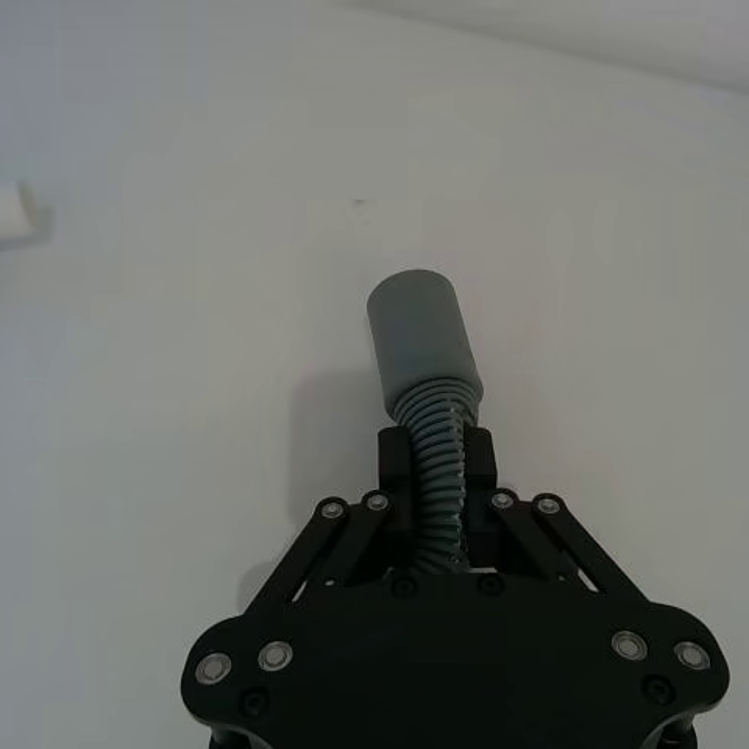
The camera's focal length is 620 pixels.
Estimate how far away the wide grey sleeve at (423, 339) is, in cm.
18.2
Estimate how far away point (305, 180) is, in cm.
23.5
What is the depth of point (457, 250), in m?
0.215
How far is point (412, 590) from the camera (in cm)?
11.7
